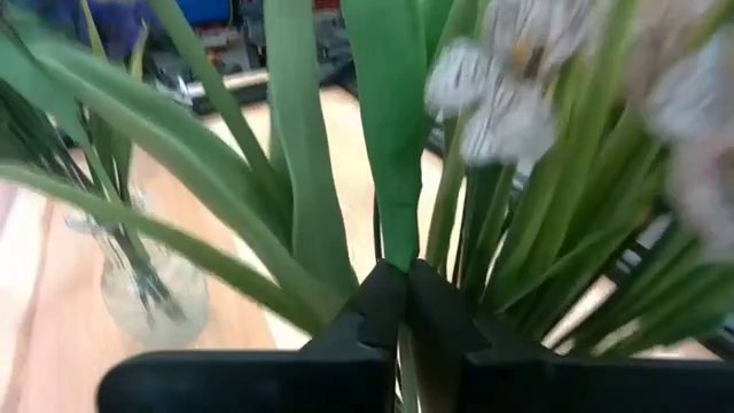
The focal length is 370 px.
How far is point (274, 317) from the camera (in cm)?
33.1
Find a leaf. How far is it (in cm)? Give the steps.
Position in the image: (388, 49)
Edge pixels: (365, 137), (431, 125)
Size in pixels = sqrt((431 - 365)^2 + (137 - 125)^2) = 67 px
Physical size ≈ 1.9 cm
Depth = focal length * physical size / size in pixels = 370 * 1.9 / 67 = 10.5 cm
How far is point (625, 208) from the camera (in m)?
0.10
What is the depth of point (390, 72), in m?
0.10
